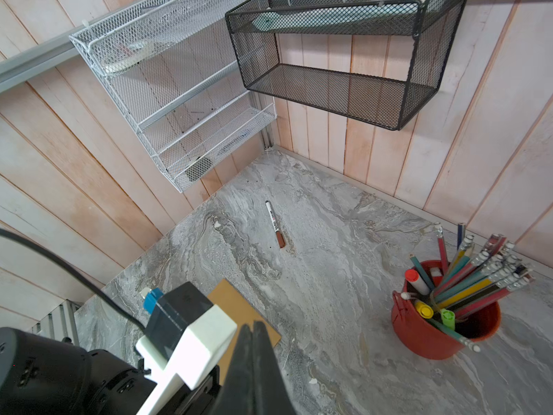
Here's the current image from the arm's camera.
> depth check: the spot at pixel 7,61 vs the spot at pixel 207,192, which is farther
the spot at pixel 207,192
> How far does the spot at pixel 284,157 sit from the spot at pixel 337,134? Round it. Say it as you would aloud.
seven inches
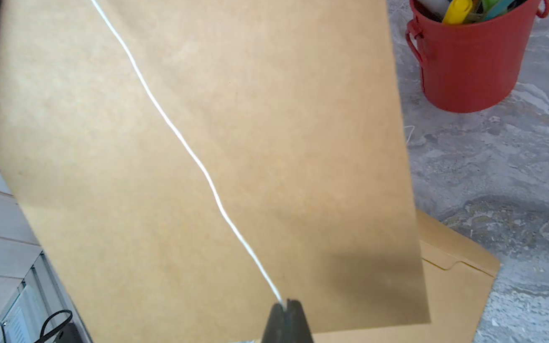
> depth check: the spot at pixel 477,134 vs the spot at pixel 311,124, which is farther
the spot at pixel 477,134
> How far does the spot at pixel 311,124 sit from the spot at pixel 408,86? Round it. Say it as you would aloud.
twelve inches
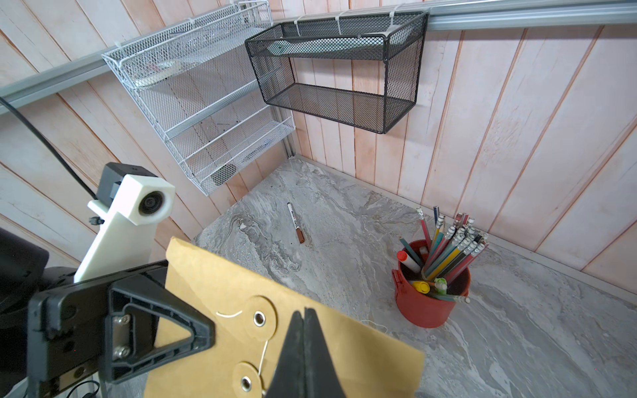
> depth check: the spot at pixel 240,196 vs the spot at pixel 64,190, which is farther
the spot at pixel 240,196
> How far does the spot at pixel 381,209 sit from the spot at pixel 64,190? Round it. Say it as you would aloud.
twenty-eight inches
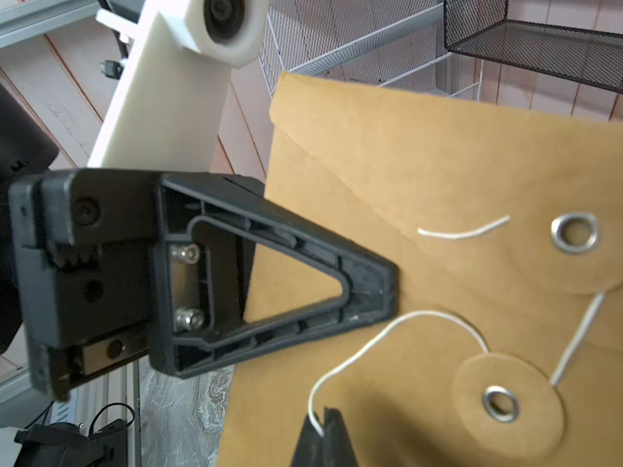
> depth check: the spot at pixel 32,319 vs the spot at pixel 34,429, which is farther
the spot at pixel 34,429
> How far does the spot at pixel 117,19 sit from the spot at pixel 32,319? Round it. Say it as you would aloud.
four inches
